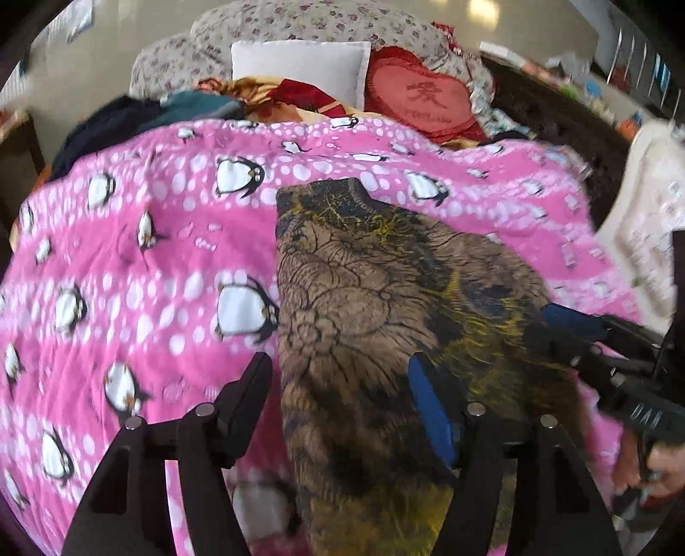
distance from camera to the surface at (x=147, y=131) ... 12.9 inches
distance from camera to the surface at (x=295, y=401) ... 5.2 inches
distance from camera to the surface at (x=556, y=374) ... 5.3 inches
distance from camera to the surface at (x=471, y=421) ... 2.7 inches
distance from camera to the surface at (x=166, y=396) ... 5.1 inches
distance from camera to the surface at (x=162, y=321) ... 6.2 inches
